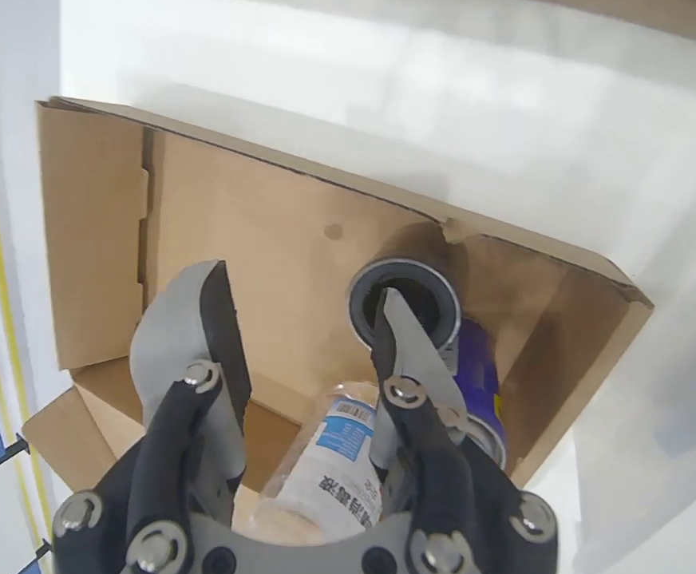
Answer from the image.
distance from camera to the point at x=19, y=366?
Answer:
About 199.7 centimetres from the camera.
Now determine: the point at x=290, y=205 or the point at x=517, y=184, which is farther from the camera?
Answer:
The point at x=290, y=205.
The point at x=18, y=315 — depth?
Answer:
181.6 centimetres, roughly.
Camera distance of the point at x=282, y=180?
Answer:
That's 24.2 centimetres.
